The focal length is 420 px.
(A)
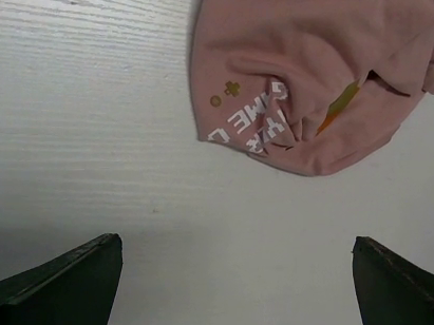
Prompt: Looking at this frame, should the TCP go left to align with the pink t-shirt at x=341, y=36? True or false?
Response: false

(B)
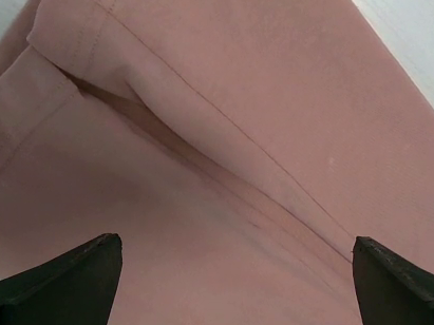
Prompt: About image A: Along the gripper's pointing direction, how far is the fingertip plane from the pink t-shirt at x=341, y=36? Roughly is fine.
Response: Estimated 17 cm.

